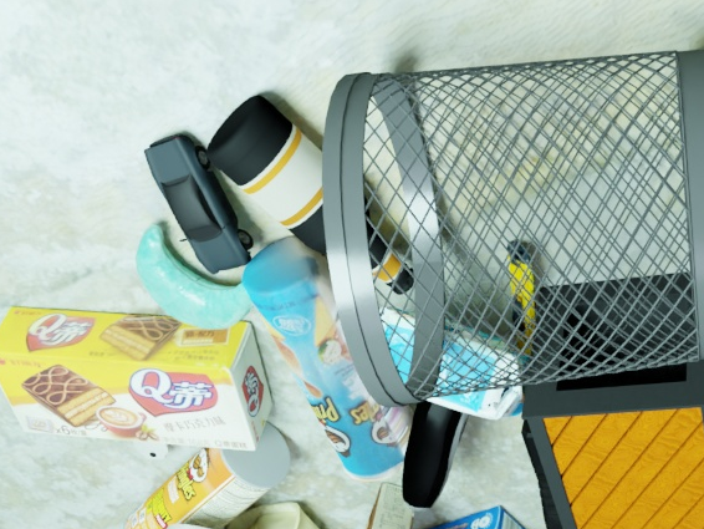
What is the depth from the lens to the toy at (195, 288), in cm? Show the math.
Edge pixels: (140, 239), (242, 319)
Actual size parallel to the image plane ≈ 10.7 cm
Apparent size = √((242 − 140)² + (319 − 239)²) = 130 px
Focal length ≈ 1140 px
Depth = focal length × actual size / apparent size = 1140 × 10.7 / 130 = 93.8 cm
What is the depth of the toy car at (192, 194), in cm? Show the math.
Edge pixels: (164, 137), (234, 268)
Actual size parallel to the image plane ≈ 11.3 cm
Apparent size = √((234 − 164)² + (268 − 137)²) = 149 px
Depth = focal length × actual size / apparent size = 1140 × 11.3 / 149 = 86.5 cm
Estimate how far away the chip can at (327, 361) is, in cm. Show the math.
Edge pixels: (266, 245), (392, 475)
Actual size parallel to the image plane ≈ 22.1 cm
Apparent size = √((392 − 266)² + (475 − 245)²) = 262 px
Depth = focal length × actual size / apparent size = 1140 × 22.1 / 262 = 96.2 cm
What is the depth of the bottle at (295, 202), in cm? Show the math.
Edge pixels: (227, 120), (411, 289)
Actual size parallel to the image plane ≈ 18.5 cm
Apparent size = √((411 − 227)² + (289 − 120)²) = 250 px
Depth = focal length × actual size / apparent size = 1140 × 18.5 / 250 = 84.4 cm
